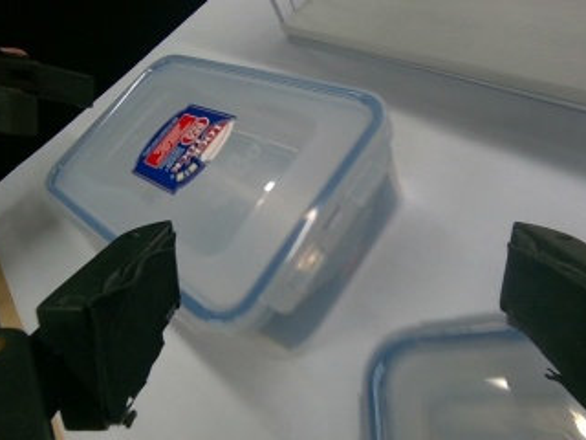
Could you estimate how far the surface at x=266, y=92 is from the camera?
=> 204 millimeters.
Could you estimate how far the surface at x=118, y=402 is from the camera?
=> 70 millimeters.
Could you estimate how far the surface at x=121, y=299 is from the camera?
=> 70 millimeters.
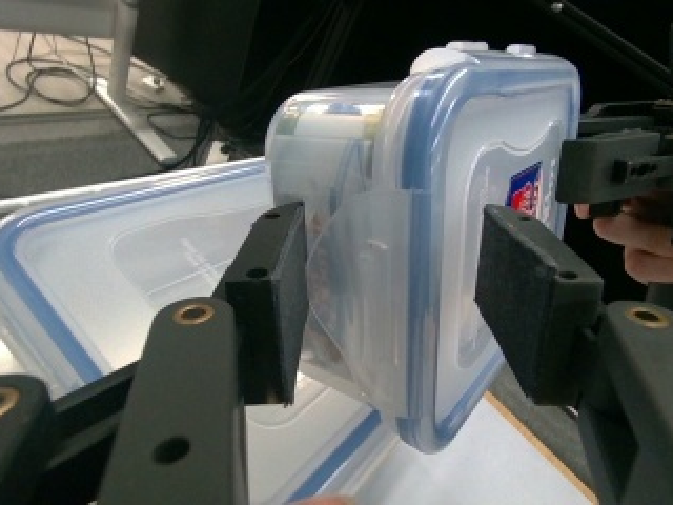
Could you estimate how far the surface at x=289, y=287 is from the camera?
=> 93 millimeters.
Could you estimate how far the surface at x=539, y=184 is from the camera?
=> 174 millimeters.
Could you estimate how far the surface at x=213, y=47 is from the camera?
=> 1481 millimeters.
